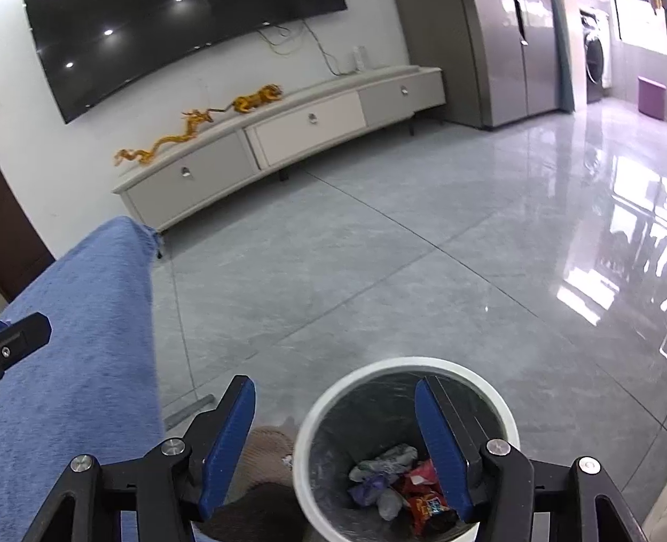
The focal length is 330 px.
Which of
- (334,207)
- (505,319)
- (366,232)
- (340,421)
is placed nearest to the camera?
(340,421)

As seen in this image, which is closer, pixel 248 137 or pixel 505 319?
pixel 505 319

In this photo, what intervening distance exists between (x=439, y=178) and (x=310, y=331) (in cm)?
87.1

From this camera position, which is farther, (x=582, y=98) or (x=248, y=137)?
(x=582, y=98)

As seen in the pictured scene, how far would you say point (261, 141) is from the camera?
1403 mm

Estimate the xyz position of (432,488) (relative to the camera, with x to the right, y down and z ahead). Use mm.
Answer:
(144, 311, 384)

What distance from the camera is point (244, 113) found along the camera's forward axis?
4.665ft

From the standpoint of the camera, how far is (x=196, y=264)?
4.103ft

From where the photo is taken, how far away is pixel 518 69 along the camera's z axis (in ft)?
4.67

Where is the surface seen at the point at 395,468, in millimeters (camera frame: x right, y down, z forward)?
(91, 284, 410)

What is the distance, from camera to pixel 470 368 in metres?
0.62

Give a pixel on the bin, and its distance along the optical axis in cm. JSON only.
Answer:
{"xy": [322, 431], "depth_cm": 36.1}

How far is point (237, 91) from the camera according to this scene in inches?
57.81

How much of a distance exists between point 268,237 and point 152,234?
2.305ft

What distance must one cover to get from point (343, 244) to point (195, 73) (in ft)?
3.84

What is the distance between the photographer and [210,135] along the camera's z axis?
1285 millimetres

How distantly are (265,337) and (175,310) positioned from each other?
42.8 cm

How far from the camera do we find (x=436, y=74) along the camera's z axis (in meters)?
1.61
